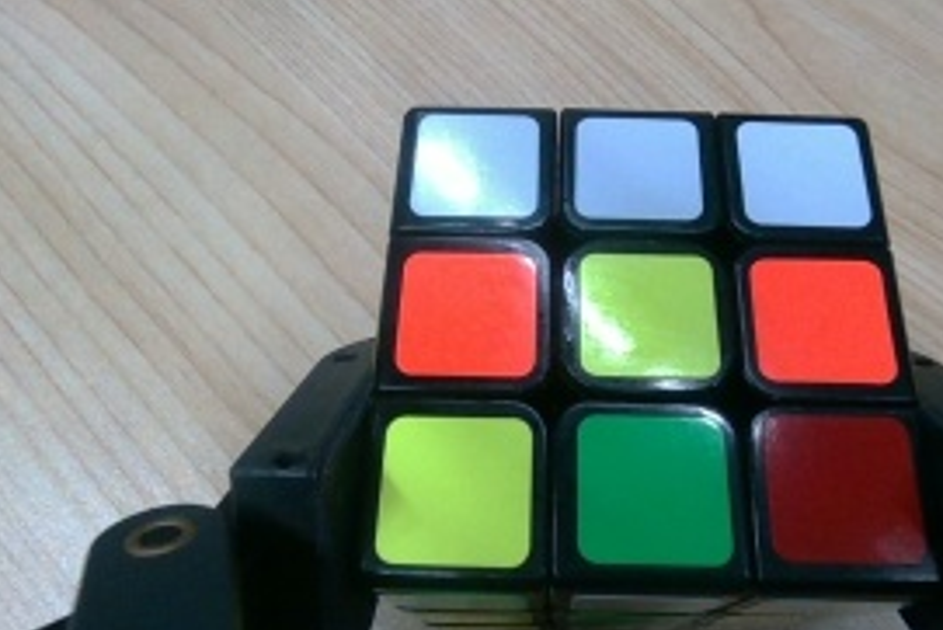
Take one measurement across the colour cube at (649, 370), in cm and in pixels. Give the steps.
Real span: about 5.6 cm
Opposite edges: (377, 370), (909, 370)
Apparent span = 909 - 377 = 532 px
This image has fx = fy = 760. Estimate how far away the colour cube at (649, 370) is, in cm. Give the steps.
Depth = focal length * real span / apparent span = 760 * 5.6 / 532 = 8.0 cm
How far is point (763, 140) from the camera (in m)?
0.090
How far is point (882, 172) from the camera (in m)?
0.156
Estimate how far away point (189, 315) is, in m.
0.142
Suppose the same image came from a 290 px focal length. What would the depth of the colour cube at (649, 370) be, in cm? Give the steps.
Depth = focal length * real span / apparent span = 290 * 5.6 / 532 = 3.1 cm
